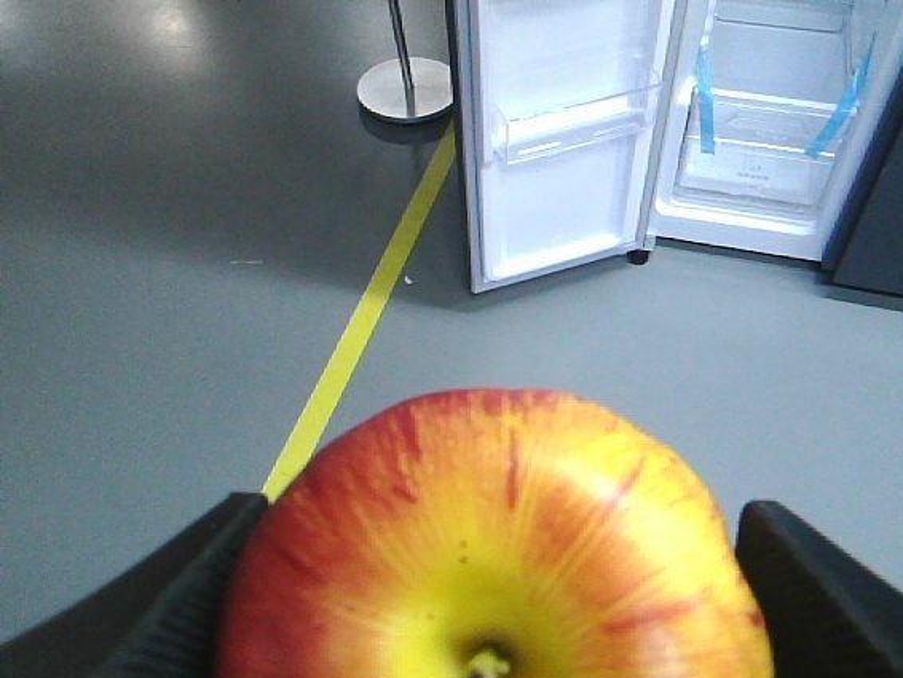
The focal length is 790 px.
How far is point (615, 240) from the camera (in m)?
1.601
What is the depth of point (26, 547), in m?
1.306
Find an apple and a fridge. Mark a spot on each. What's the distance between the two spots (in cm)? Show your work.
Apple: at (495, 581), depth ≈ 9.3 cm
Fridge: at (725, 123), depth ≈ 151.6 cm
Gap across the image ≈ 63.3 cm
Depth gap = 151.6 − 9.3 = 142.3 cm
Total distance = √(gap across the image² + depth gap²) = √(63.3² + 142.3²) = 155.7 cm
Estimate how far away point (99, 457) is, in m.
1.413
